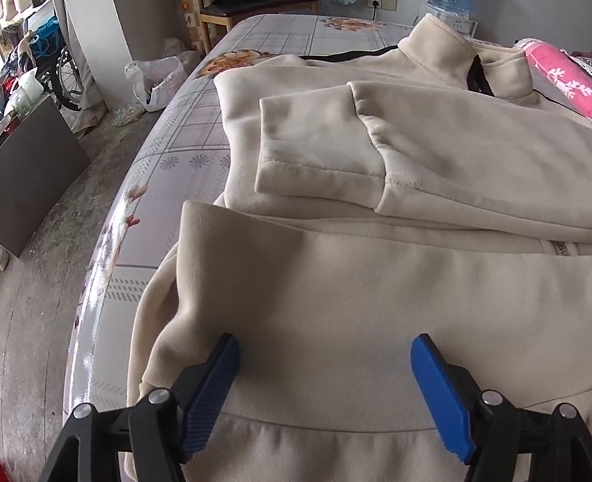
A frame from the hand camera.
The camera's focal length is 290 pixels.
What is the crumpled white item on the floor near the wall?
bag

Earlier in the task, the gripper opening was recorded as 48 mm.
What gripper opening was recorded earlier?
The gripper opening was recorded as 48 mm.

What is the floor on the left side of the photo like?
bare grey concrete

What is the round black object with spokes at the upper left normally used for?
rolling along the ground

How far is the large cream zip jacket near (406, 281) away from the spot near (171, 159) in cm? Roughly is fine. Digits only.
18

